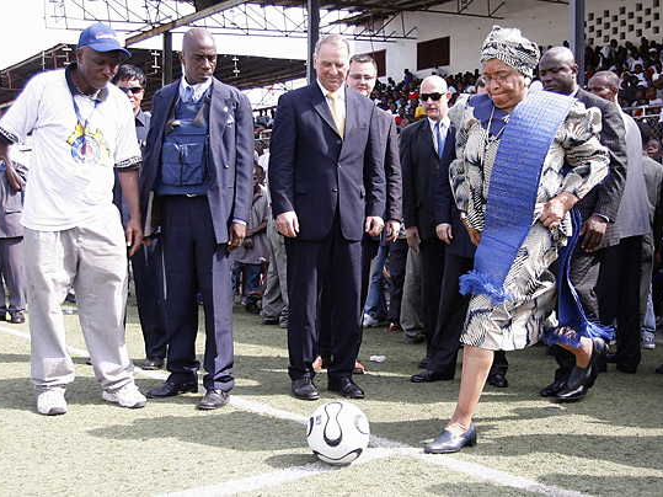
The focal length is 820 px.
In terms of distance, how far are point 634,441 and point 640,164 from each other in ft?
9.55

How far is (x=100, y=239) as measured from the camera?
16.8ft

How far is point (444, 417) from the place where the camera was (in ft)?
16.2

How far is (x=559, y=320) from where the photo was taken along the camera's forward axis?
452 centimetres

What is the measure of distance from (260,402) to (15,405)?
1536 mm

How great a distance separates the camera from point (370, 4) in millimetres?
28516

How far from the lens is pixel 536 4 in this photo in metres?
26.8

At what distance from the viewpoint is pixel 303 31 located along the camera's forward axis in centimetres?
2832

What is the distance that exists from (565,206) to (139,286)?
3639 mm

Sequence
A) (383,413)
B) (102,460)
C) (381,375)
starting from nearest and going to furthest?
1. (102,460)
2. (383,413)
3. (381,375)

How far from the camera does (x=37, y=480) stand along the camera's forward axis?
12.1 feet

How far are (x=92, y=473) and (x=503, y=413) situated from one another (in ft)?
8.25

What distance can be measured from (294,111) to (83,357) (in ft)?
9.66

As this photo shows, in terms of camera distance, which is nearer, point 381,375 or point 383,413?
point 383,413

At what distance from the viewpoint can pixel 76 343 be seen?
7.59 meters

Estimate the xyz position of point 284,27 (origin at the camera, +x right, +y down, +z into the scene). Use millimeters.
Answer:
(-1594, -7526, 28063)

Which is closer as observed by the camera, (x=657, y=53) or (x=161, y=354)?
(x=161, y=354)

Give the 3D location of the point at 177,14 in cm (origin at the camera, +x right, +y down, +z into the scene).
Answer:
(-479, -729, 2559)

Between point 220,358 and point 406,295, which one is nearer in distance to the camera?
point 220,358

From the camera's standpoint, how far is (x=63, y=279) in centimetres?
506

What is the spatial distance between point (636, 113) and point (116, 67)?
12.2 m

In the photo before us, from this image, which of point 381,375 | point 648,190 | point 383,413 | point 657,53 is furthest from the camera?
point 657,53

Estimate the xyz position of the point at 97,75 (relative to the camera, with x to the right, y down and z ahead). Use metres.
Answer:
(-1.43, -1.05, 5.01)
